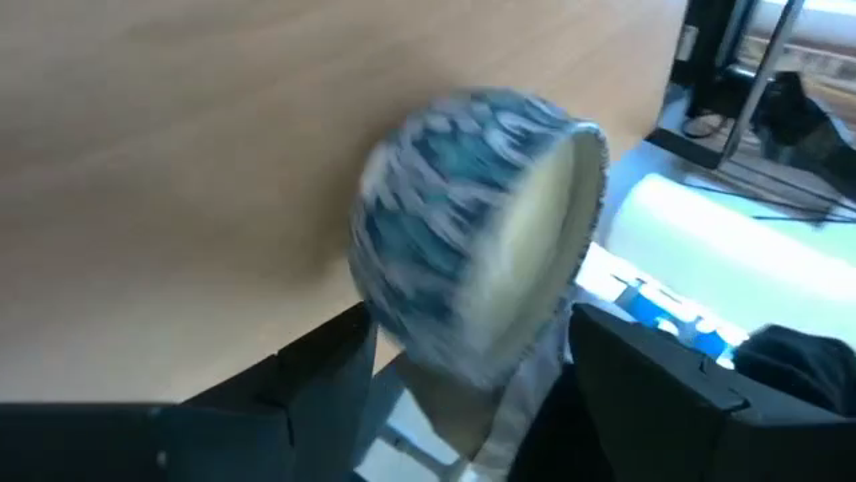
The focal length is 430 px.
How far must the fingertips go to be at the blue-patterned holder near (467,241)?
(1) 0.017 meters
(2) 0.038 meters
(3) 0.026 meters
(2) 0.038 meters
